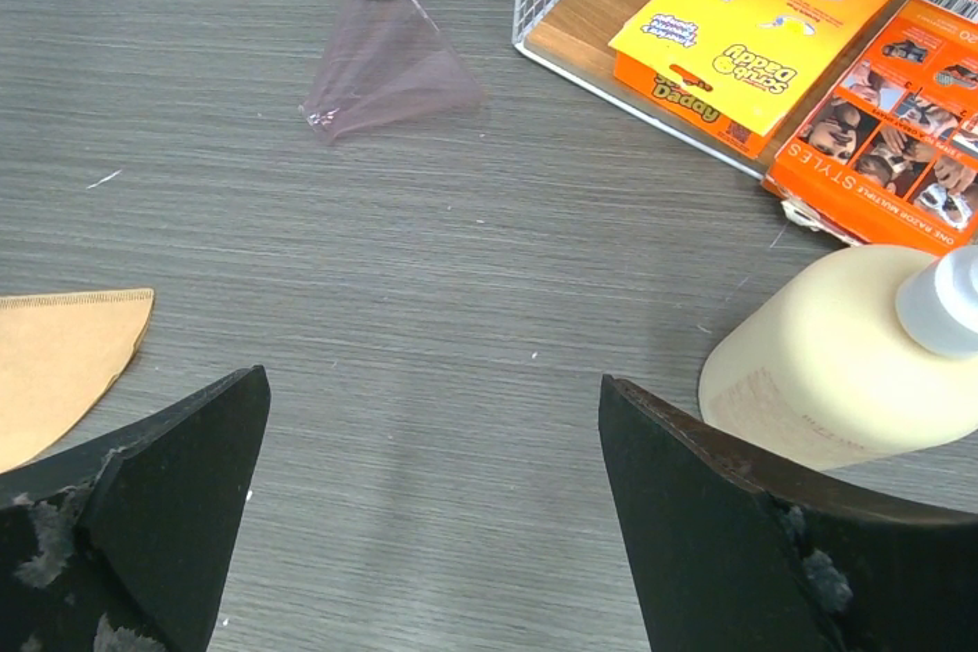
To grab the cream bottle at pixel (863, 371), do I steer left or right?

Right

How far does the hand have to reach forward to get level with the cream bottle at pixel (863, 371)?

3.5 cm

